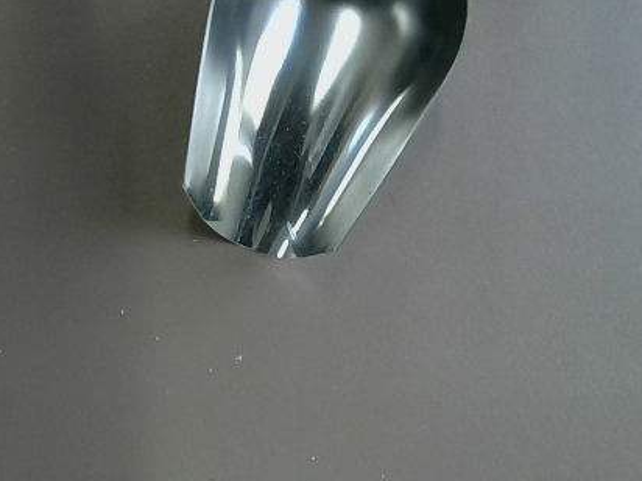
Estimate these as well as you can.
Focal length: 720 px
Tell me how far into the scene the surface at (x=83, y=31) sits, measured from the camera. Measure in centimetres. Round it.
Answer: 30
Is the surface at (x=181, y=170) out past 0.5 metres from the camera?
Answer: no
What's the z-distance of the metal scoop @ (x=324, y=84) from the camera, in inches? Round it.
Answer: 12
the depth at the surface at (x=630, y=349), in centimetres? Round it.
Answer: 32
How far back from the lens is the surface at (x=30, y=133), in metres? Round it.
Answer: 0.30
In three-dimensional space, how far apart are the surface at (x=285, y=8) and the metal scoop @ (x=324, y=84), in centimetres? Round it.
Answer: 3
